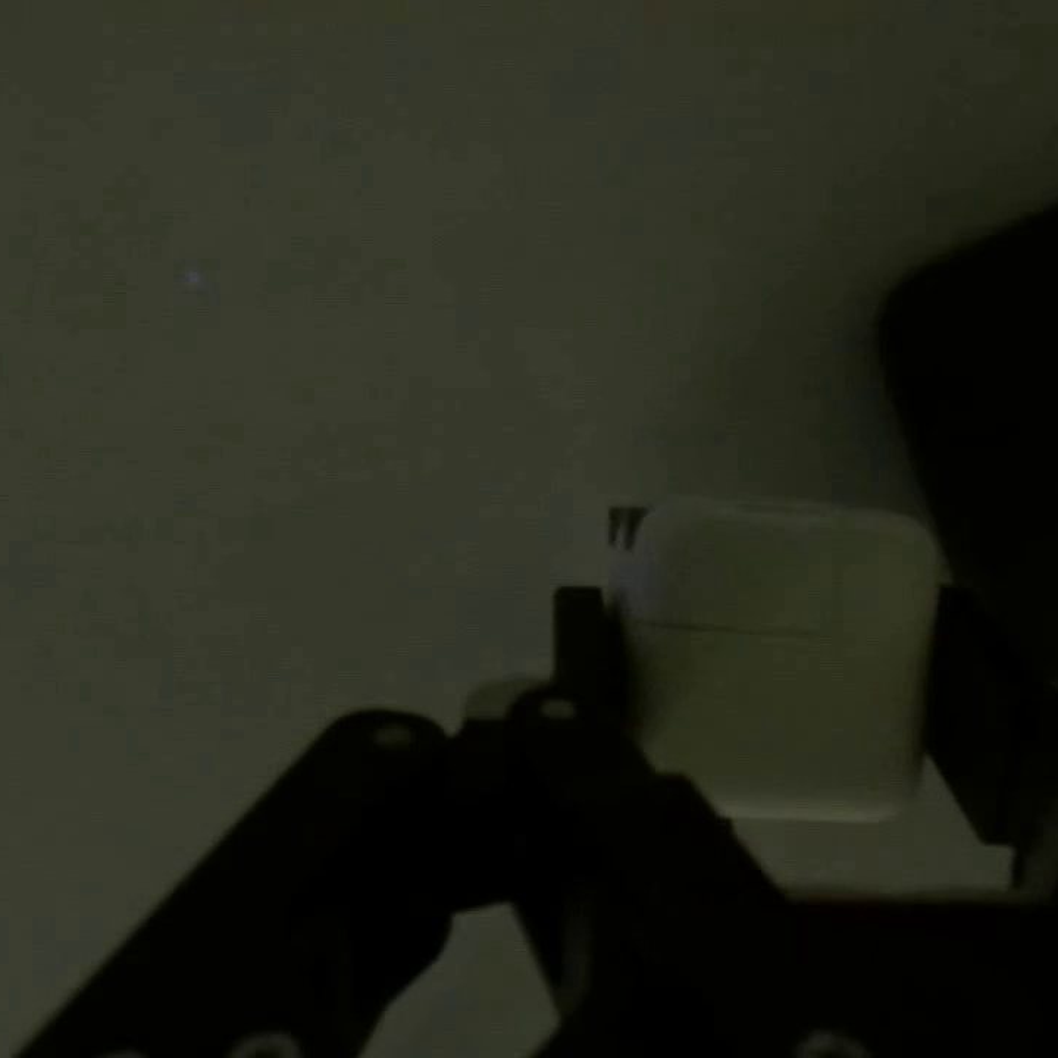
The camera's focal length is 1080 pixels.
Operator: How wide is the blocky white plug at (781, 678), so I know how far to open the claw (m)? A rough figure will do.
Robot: Somewhere near 0.04m.
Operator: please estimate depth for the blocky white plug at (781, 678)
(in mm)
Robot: It's 146mm away.
